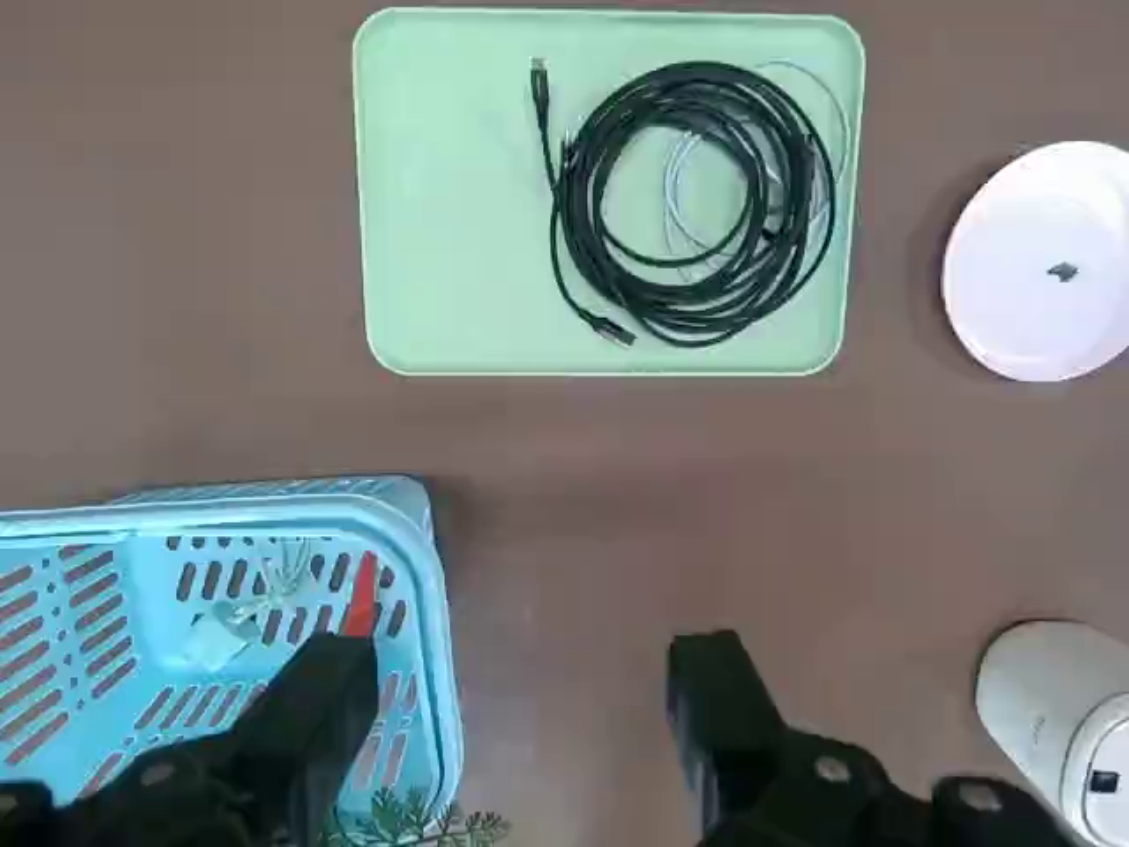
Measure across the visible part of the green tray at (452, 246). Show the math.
Physical size ≈ 38.3 cm
Edge pixels: (359, 190), (856, 196)
Size in pixels = √((856 − 359)² + (196 − 190)²) = 497 px
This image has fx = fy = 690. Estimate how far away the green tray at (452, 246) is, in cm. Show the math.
Distance = focal length × physical size / size in pixels = 690 × 38.3 / 497 = 53.2 cm
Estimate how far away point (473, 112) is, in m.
0.510
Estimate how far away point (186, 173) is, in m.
0.512
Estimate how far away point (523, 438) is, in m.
0.563
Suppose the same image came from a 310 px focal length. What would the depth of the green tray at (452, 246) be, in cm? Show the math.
Distance = focal length × physical size / size in pixels = 310 × 38.3 / 497 = 23.9 cm
